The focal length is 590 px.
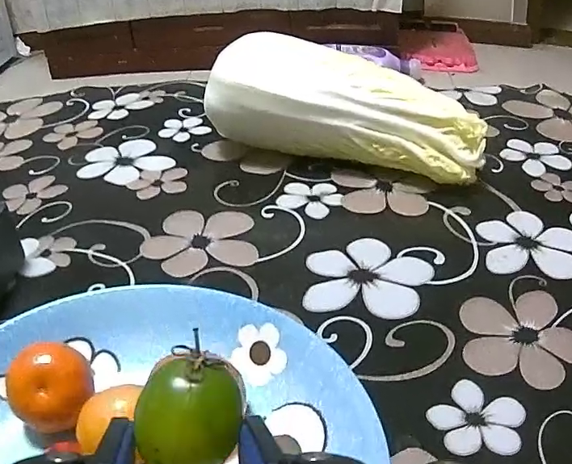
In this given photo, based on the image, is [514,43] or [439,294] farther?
[514,43]

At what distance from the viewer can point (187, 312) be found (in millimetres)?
272

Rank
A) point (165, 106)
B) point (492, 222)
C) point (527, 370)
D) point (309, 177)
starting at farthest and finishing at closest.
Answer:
1. point (165, 106)
2. point (309, 177)
3. point (492, 222)
4. point (527, 370)

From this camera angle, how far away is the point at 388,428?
249 millimetres

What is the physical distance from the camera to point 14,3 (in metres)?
2.078

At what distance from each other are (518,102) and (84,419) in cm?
47.1

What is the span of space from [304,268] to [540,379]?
144mm

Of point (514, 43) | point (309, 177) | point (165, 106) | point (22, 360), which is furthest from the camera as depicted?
point (514, 43)

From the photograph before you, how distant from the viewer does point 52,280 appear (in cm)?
33.5

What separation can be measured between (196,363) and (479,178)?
12.87 inches

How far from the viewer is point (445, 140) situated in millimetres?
387

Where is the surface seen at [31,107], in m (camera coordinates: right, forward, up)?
(-0.254, 0.566, 0.132)

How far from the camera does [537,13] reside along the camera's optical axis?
198.7cm

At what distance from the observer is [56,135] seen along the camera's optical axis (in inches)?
19.75

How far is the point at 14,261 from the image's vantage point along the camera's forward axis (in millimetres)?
333

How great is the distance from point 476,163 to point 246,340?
0.701 feet

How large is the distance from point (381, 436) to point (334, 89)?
25.5 centimetres

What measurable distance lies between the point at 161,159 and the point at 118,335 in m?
0.207

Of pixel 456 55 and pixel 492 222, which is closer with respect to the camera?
pixel 492 222

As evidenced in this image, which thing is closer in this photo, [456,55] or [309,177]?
[309,177]

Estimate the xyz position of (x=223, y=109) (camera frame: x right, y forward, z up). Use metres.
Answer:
(-0.043, 0.421, 0.088)

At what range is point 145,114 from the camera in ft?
1.701

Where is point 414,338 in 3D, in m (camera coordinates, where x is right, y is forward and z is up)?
(0.065, 0.293, -0.052)
